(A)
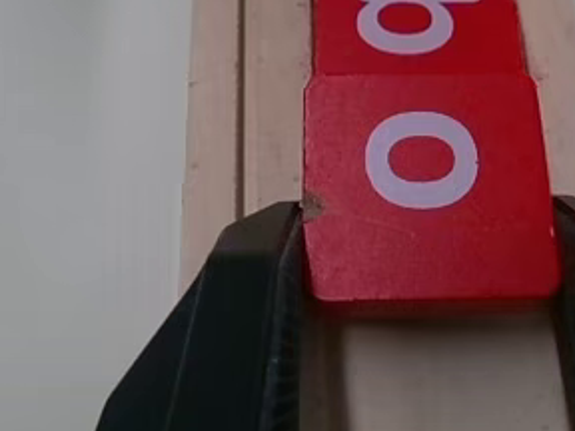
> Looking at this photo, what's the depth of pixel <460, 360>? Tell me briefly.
Maybe 9.9 centimeters.
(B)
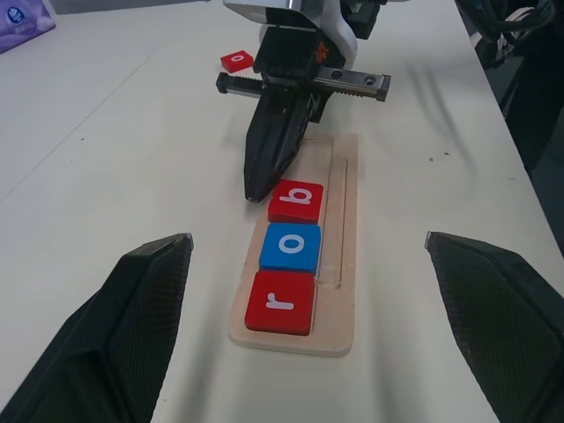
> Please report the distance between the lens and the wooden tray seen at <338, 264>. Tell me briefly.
The wooden tray seen at <338, 264> sits about 19.5 centimeters away.
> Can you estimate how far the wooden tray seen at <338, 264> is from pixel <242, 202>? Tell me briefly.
~7.9 centimeters
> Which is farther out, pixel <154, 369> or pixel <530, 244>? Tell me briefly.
The more distant is pixel <530, 244>.
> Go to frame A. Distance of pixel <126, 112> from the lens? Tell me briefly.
It's 13.6 centimeters away.
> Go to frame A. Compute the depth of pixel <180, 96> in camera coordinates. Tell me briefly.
That's 13.3 centimeters.
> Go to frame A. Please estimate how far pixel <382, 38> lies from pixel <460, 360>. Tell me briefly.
They're about 4.4 centimeters apart.
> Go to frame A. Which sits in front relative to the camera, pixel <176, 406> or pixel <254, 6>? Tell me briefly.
Pixel <176, 406>, it seems.
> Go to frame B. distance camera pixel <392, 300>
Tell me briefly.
Estimated at 18.5 centimeters.
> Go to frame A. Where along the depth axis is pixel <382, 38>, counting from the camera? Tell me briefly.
I'd estimate 10.7 centimeters.
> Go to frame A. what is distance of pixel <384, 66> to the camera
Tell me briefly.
10.5 centimeters from the camera.
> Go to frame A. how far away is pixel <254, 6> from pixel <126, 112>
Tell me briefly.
About 2.9 centimeters, straight-line.
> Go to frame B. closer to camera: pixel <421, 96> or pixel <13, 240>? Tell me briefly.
Pixel <13, 240>, it seems.
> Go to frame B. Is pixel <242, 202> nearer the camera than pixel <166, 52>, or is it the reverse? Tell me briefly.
Pixel <242, 202> is closer to the camera.
